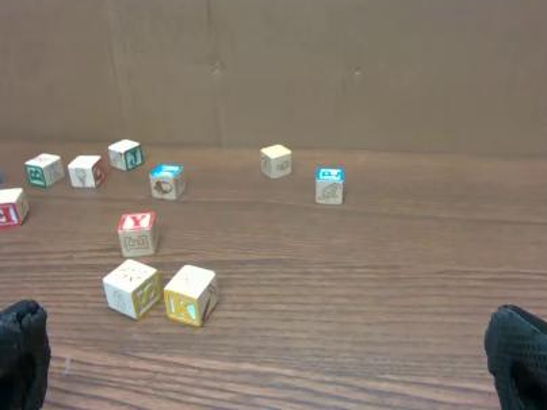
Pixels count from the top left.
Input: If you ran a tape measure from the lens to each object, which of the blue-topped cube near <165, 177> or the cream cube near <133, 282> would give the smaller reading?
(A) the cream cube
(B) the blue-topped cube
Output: (A)
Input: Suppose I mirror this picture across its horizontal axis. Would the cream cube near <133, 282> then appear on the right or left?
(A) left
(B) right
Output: (A)
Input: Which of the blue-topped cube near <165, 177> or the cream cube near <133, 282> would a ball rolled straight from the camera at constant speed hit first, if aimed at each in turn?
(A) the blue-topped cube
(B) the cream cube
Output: (B)
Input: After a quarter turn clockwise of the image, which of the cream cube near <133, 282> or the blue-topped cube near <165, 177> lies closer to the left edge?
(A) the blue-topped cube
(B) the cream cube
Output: (B)
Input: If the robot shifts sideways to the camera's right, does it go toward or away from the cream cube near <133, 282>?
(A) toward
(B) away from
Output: (B)
